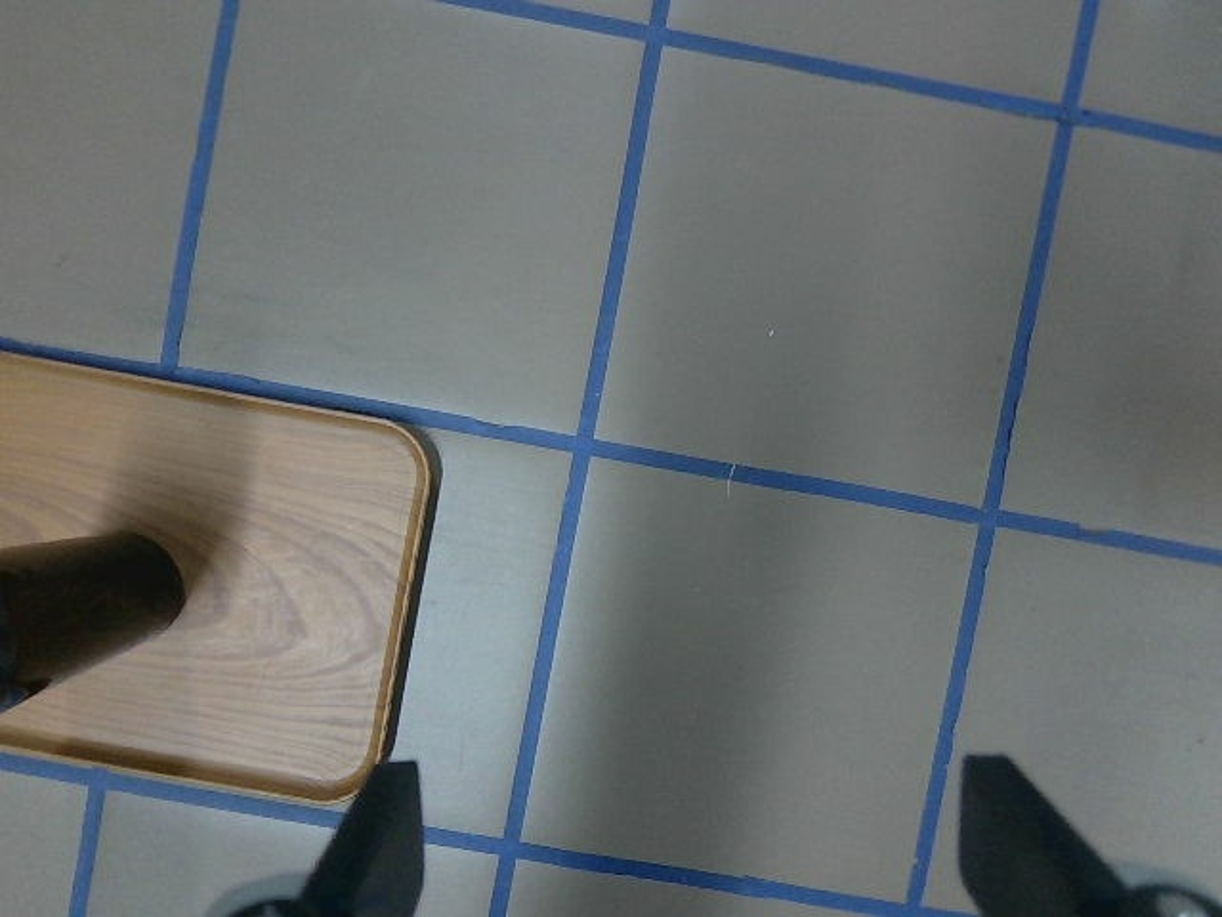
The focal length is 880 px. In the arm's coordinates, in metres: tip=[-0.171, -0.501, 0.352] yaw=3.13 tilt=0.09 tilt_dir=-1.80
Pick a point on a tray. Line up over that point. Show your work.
Tray: at (287, 511)
Where the gripper would land: (626, 551)
Gap right in the picture ≈ -0.194 m
Gap up in the picture ≈ 0.027 m
Picture right, in the arm's axes = (cos(yaw), sin(yaw)) = (cos(3.13), sin(3.13)) = (-1.000, 0.012)
Picture up, in the arm's axes = (-sin(yaw), cos(yaw)) = (-0.012, -1.000)
Move = gap right × picture right + gap up × picture up = -0.194 × (-1.000, 0.012) + 0.027 × (-0.012, -1.000) = (0.194, -0.029) m
Target = tip + move = (-0.171, -0.501) + (0.194, -0.029) = (0.023, -0.530) m
Distance to move = √(0.194² + (-0.029)²) = 0.196 m
Lined up to begin with (within 0.02 m)? 0.196 ≥ 0.02, so no
